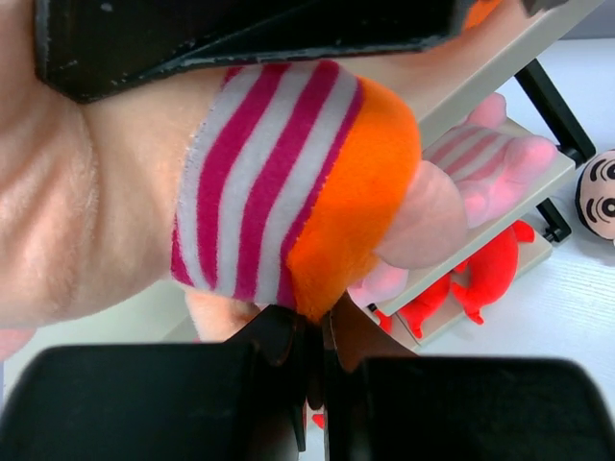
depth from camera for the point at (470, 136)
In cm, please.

32.6

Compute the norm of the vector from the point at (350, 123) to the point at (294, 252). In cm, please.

3.3

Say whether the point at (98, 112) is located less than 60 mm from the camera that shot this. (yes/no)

no

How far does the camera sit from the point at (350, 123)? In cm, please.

8.7

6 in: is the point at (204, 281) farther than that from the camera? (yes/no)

no

